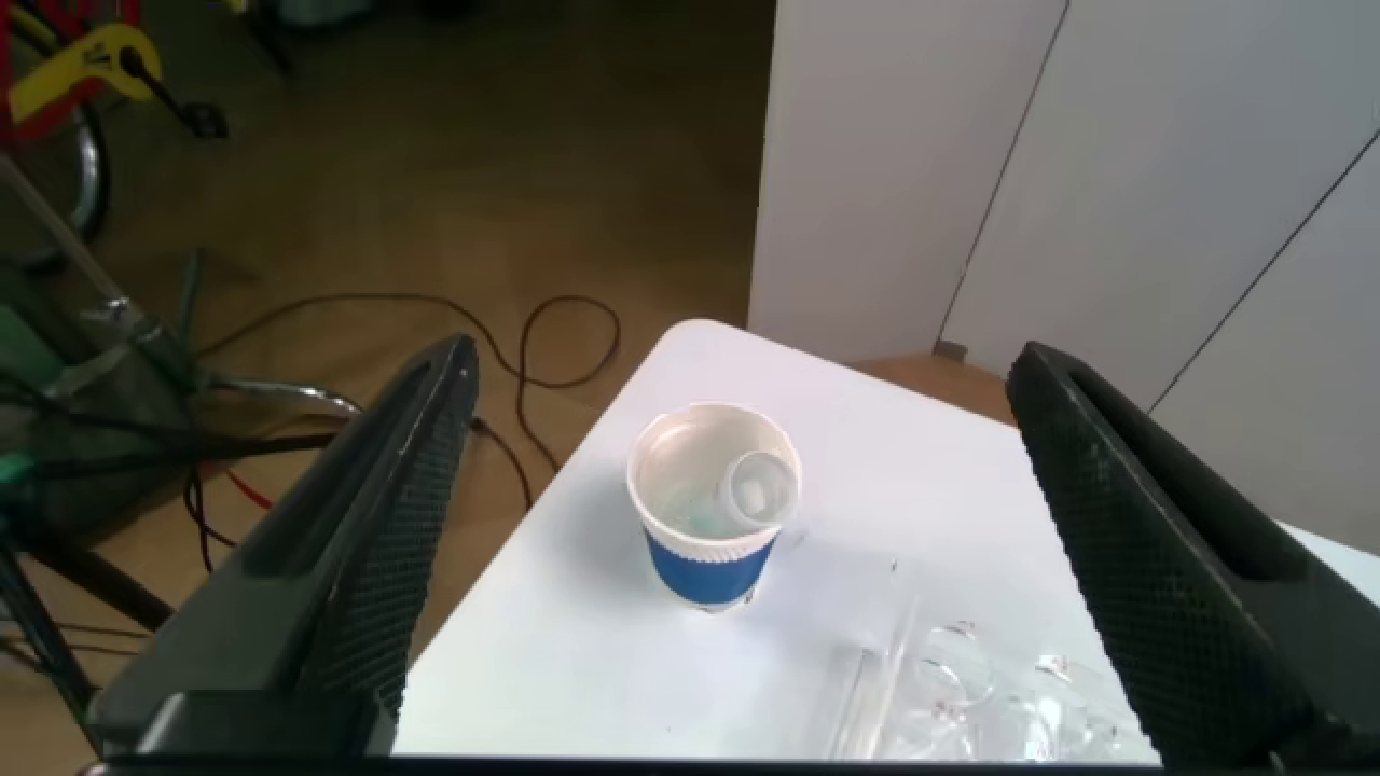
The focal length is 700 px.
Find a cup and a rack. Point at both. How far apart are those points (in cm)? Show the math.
Cup: pixel (716, 511), depth ~ 31.9 cm
Rack: pixel (973, 690), depth ~ 30.6 cm
Offset in the image plane ~ 13.7 cm
Depth offset = 31.9 - 30.6 = 1.3 cm
Total distance = sqrt(offset in the image plane**2 + depth offset**2) = sqrt(13.7**2 + 1.3**2) = 13.8 cm
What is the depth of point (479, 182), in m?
1.997
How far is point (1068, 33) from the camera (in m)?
0.949
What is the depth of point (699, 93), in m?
2.275
